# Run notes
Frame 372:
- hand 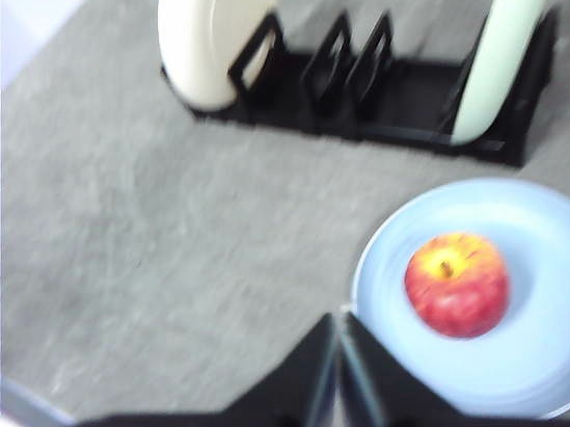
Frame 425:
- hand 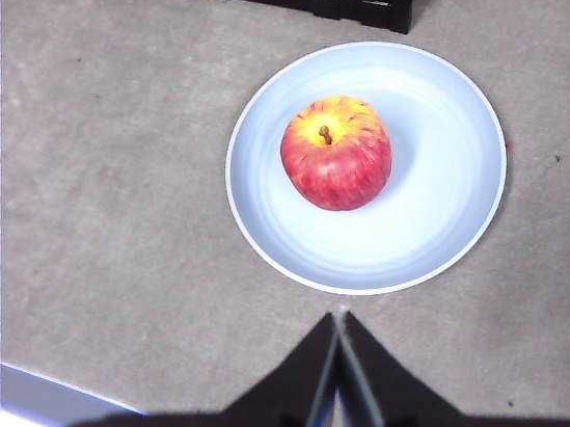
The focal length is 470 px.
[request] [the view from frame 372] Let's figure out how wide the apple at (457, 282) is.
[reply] 70 mm or so.
